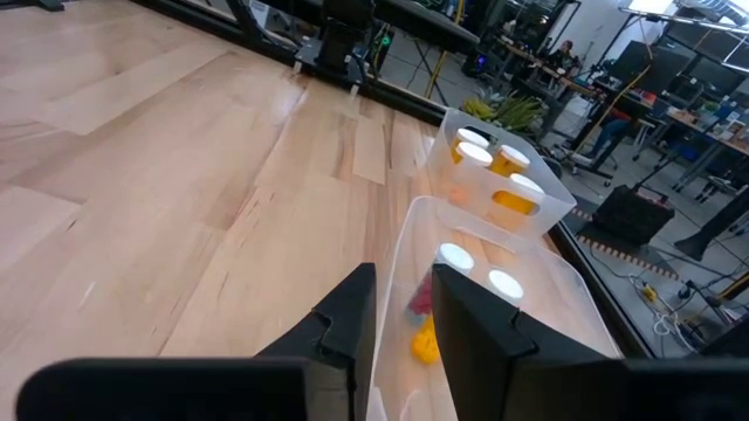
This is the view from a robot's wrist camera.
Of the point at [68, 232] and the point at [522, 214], the point at [522, 214] is higher.
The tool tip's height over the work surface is 14 centimeters.
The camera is 21 centimeters above the work surface.
